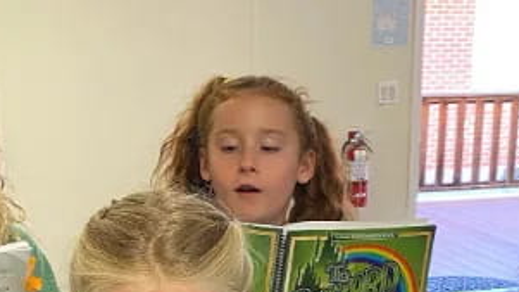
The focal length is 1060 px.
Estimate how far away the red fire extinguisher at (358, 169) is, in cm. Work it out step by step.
Edges: (356, 129), (356, 208)
Physical size ≈ 32.7 cm
Size in the image = 208 − 129 = 79 px
Distance = focal length × physical size / size in the image = 1060 × 32.7 / 79 = 438.8 cm
